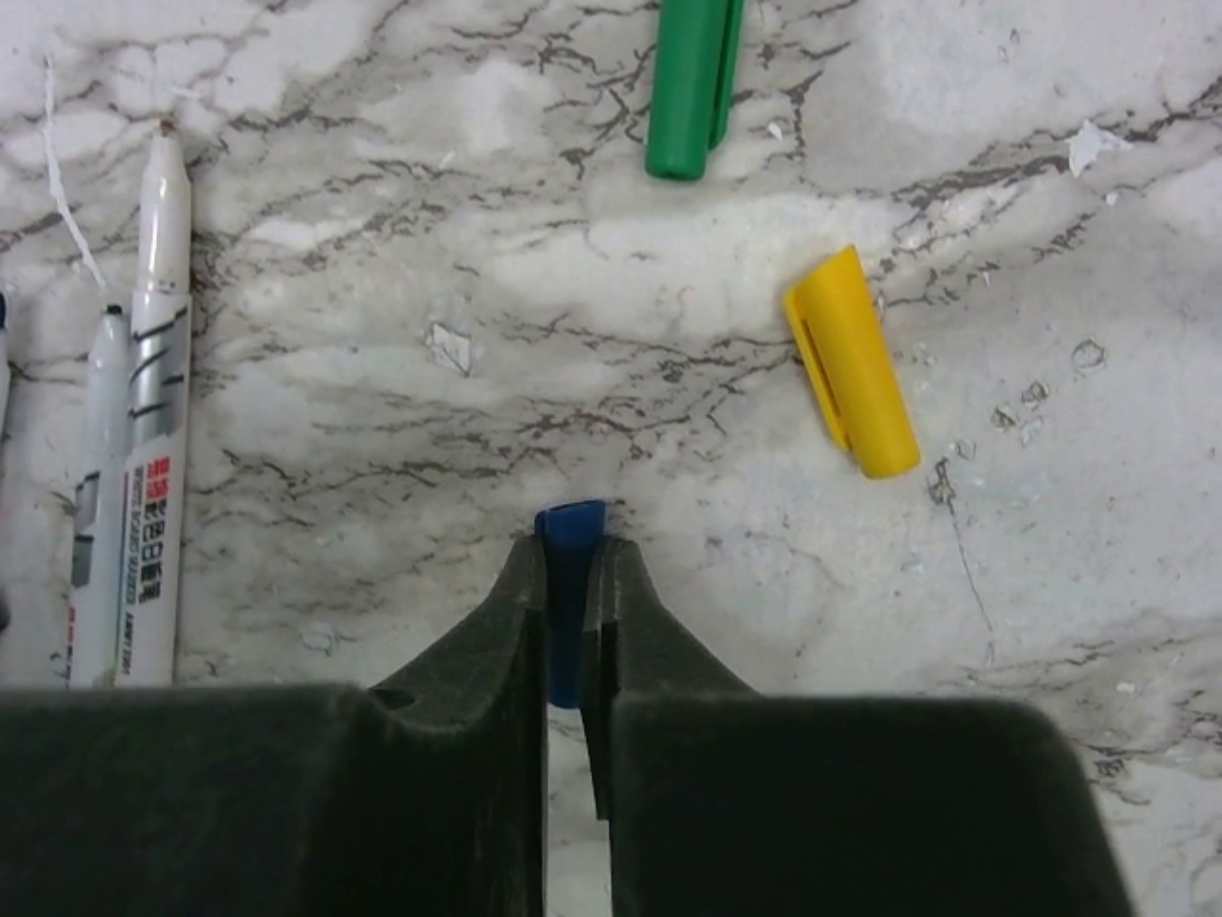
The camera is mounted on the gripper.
Which way the green cap at 697,29 moves to reach the white pen at 155,478, left or right in the image: left.
From the camera's view, relative to the white pen at 155,478, the yellow cap at 829,310 is on the right.
Vertical direction in the photo, the white pen at 155,478 to the yellow cap at 829,310: up.
Sliding the green cap at 697,29 over to the white pen at 155,478 would move it in the image in this vertical direction: down.
